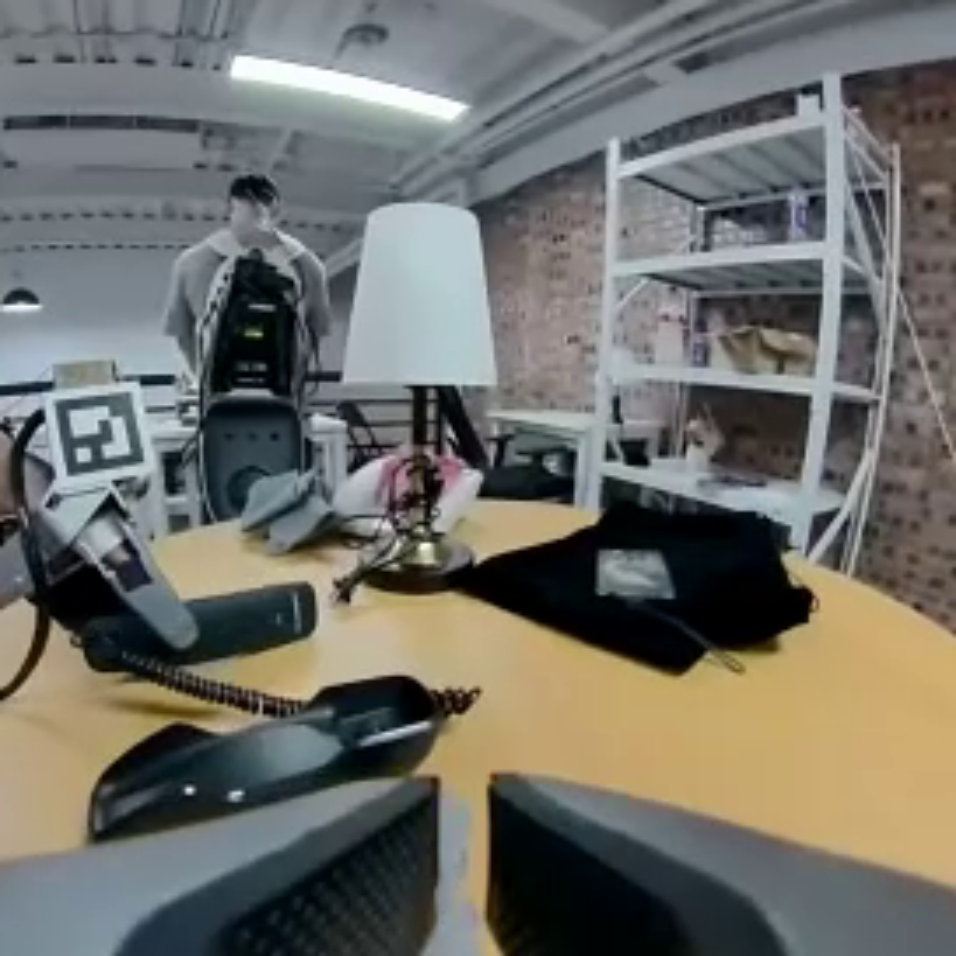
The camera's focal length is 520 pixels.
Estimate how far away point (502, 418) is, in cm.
298.5
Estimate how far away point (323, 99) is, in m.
2.954
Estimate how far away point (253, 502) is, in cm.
69.8
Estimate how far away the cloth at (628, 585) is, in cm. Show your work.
Physical size ≈ 33.3 cm
Edge pixels: (464, 573), (813, 600)
Size in the image = √((813 - 464)² + (600 - 573)²) = 350 px
Distance = focal length · physical size / size in the image = 520 · 33.3 / 350 = 49.5 cm
